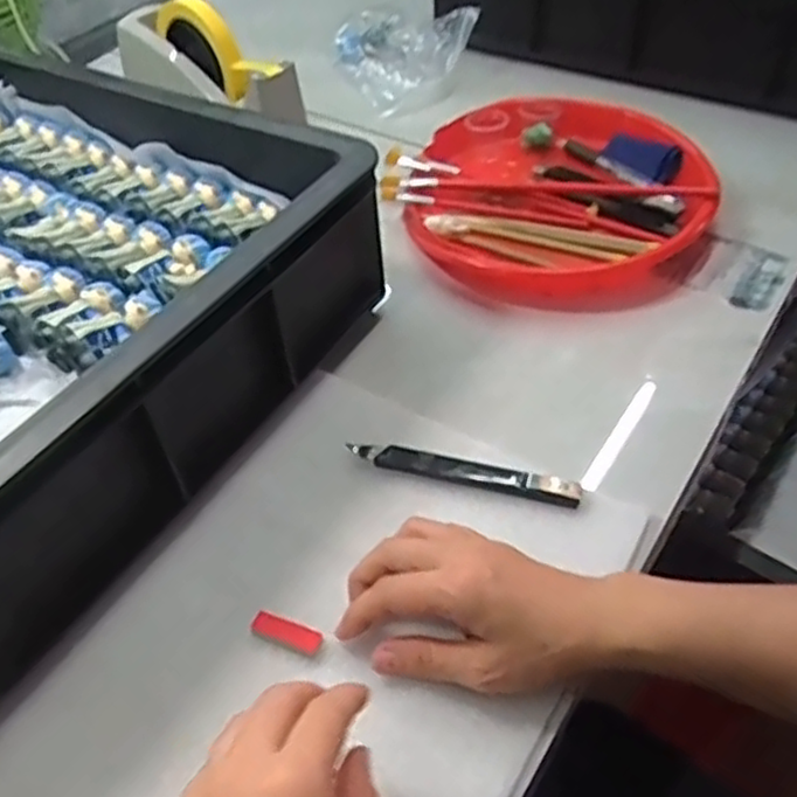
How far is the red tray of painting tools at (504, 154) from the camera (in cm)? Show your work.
Edge pixels: (406, 207), (719, 207)
True span parallel to the image plane ≈ 26.2 cm
Apparent span = 719 - 406 = 313 px
Focal length ≈ 810 px
Depth = focal length · true span / apparent span = 810 · 26.2 / 313 = 67.8 cm
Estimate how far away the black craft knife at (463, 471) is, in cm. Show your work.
Edge pixels: (346, 447), (582, 497)
True span parallel to the image plane ≈ 14.2 cm
Apparent span = √((582 - 346)² + (497 - 447)²) = 241 px
Depth = focal length · true span / apparent span = 810 · 14.2 / 241 = 47.7 cm
